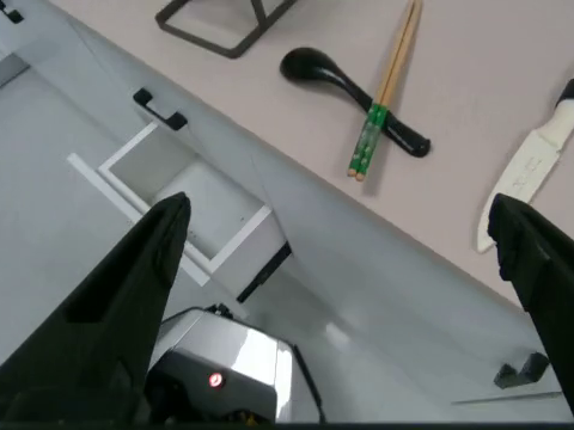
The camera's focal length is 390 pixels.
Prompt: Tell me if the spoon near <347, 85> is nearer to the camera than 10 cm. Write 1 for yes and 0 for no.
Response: 0

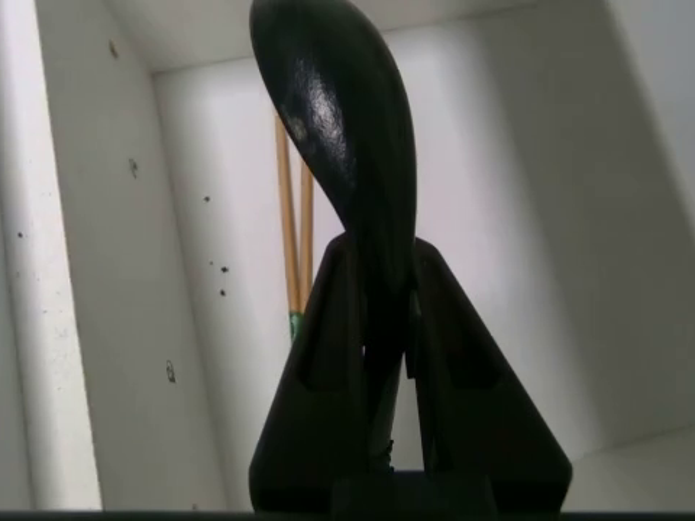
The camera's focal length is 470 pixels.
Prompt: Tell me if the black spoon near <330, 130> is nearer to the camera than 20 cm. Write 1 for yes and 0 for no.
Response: 1

